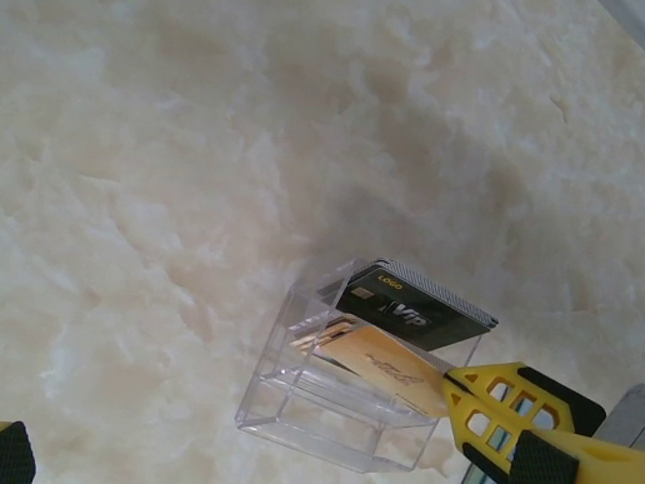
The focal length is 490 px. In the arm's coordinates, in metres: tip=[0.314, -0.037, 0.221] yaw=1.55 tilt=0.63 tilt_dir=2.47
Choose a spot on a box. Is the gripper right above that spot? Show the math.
Box: at (301, 404)
Spot straight below the gripper: (124, 340)
Error right in the picture ≈ 0.113 m
Error up in the picture ≈ -0.046 m
Picture right, in the arm's axes = (cos(yaw), sin(yaw)) = (cos(1.55), sin(1.55)) = (0.021, 1.000)
Picture up, in the arm's axes = (-sin(yaw), cos(yaw)) = (-1.000, 0.021)
Move = error right × picture right + error up × picture up = 0.113 × (0.021, 1.000) + (-0.046) × (-1.000, 0.021) = (0.048, 0.112) m
New position = tip + move = (0.314, -0.037) + (0.048, 0.112) = (0.362, 0.075) m
Length of the move = √(0.048² + 0.112²) = 0.122 m
Lined up (within 0.02 m)? 0.122 ≥ 0.02, so no
